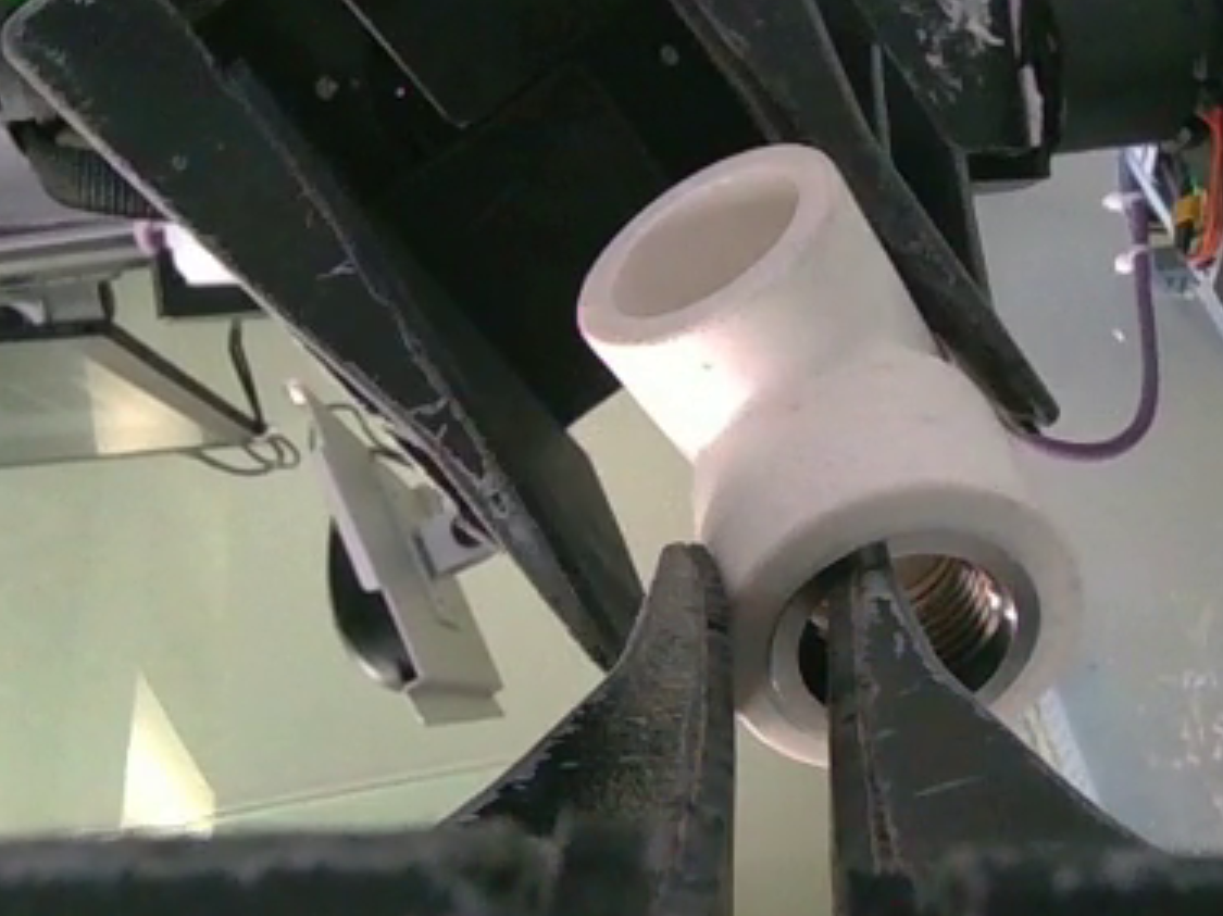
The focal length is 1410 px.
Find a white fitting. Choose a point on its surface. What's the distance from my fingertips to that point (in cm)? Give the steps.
Where the fingertips would meet: pixel (790, 556), depth ≈ 14.9 cm
White fitting: pixel (741, 311), depth ≈ 14.5 cm
Forward = object depth - fingertip depth = 14.5 - 14.9 = -0.4 cm
Right of the fingertips ≈ -0.5 cm
Down from the fingertips ≈ -2.6 cm
Total distance = √(forward² + right² + down²) = √((-0.4)² + (-0.5)² + (-2.6)²) = 2.7 cm
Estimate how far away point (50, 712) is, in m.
1.413
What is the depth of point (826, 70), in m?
0.180
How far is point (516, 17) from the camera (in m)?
0.206
